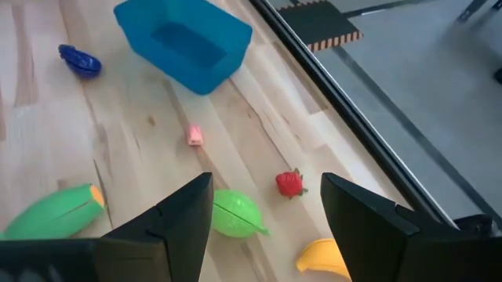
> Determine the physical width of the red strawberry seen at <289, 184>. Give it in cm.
3.3 cm
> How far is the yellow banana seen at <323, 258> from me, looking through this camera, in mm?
282 mm
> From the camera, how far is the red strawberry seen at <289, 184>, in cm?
31.9 cm
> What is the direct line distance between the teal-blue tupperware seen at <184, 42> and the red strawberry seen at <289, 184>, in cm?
31.4 cm
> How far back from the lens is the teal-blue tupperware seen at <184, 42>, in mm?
456 mm
